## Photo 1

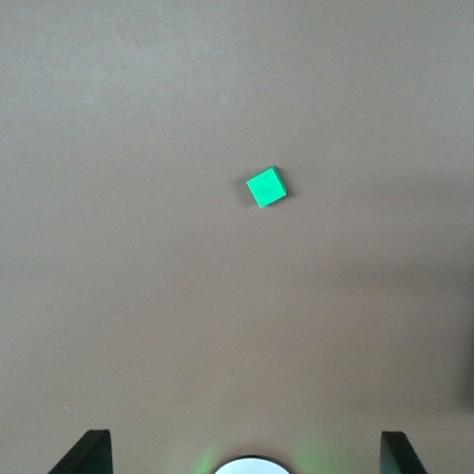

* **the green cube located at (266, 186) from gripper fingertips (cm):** 40.9
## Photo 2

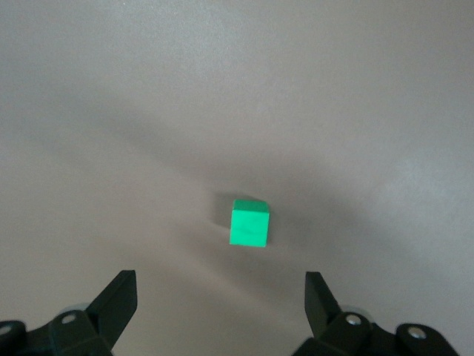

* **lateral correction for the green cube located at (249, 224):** right
